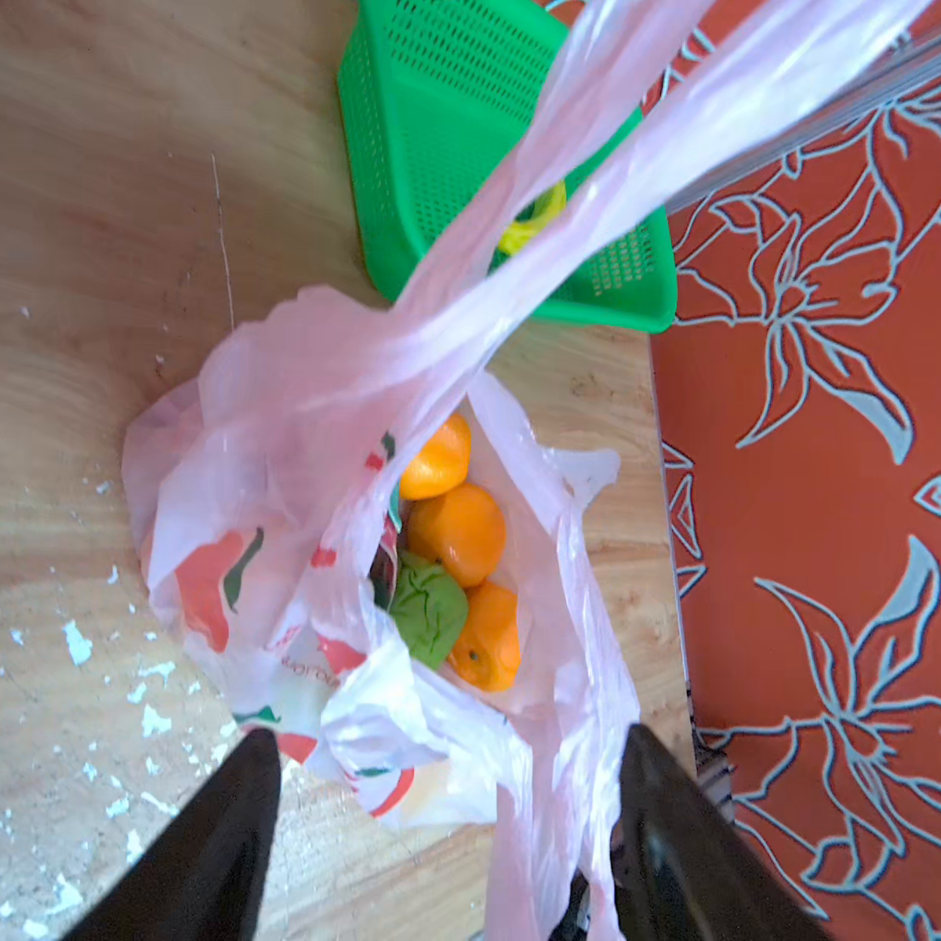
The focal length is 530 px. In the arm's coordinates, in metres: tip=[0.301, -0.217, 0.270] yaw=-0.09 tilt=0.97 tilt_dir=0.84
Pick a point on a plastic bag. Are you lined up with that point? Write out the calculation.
Plastic bag: at (504, 759)
Going straight down, the gripper lands at: (125, 655)
Gap right in the picture ≈ 0.103 m
Gap up in the picture ≈ -0.032 m
Picture right, in the arm's axes = (cos(yaw), sin(yaw)) = (cos(-0.09), sin(-0.09)) = (0.996, -0.090)
Picture up, in the arm's axes = (-sin(yaw), cos(yaw)) = (0.090, 0.996)
Move = gap right * picture right + gap up * picture up = 0.103 * (0.996, -0.090) + (-0.032) * (0.090, 0.996) = (0.100, -0.041) m
Target = tip + move = (0.301, -0.217) + (0.100, -0.041) = (0.401, -0.258) m
Distance to move = sqrt(0.100^2 + (-0.041)^2) = 0.108 m
Lined up (within 0.02 m)? 0.108 >= 0.02, so no
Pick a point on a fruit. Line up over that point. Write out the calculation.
Fruit: at (457, 527)
Going straight down, the gripper lands at: (125, 655)
Gap right in the picture ≈ 0.172 m
Gap up in the picture ≈ 0.071 m
Picture right, in the arm's axes = (cos(yaw), sin(yaw)) = (cos(-0.09), sin(-0.09)) = (0.996, -0.090)
Picture up, in the arm's axes = (-sin(yaw), cos(yaw)) = (0.090, 0.996)
Move = gap right * picture right + gap up * picture up = 0.172 * (0.996, -0.090) + 0.071 * (0.090, 0.996) = (0.178, 0.055) m
Target = tip + move = (0.301, -0.217) + (0.178, 0.055) = (0.479, -0.162) m
Distance to move = sqrt(0.178^2 + 0.055^2) = 0.186 m
Already lined up (within 0.02 m)? 0.186 >= 0.02, so no
